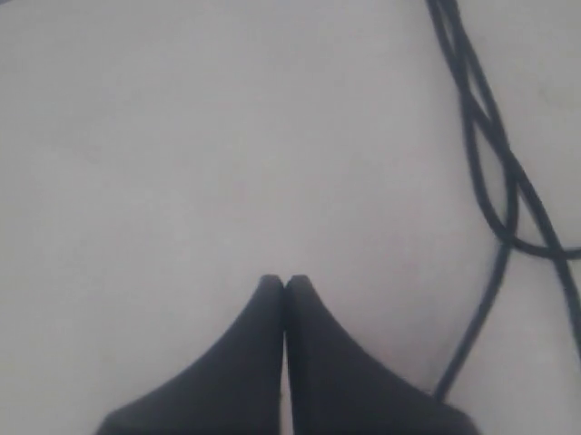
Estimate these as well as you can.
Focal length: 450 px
[request] Is it the case that the point at (159, 133) lies farther from the camera than the point at (182, 362)?
[reply] yep
[request] how far apart the point at (182, 362) and the point at (159, 133)
Use inches.
[reply] 7
[request] What margin of depth does the point at (426, 93) have over the point at (132, 395)? Use inches.
[reply] 2
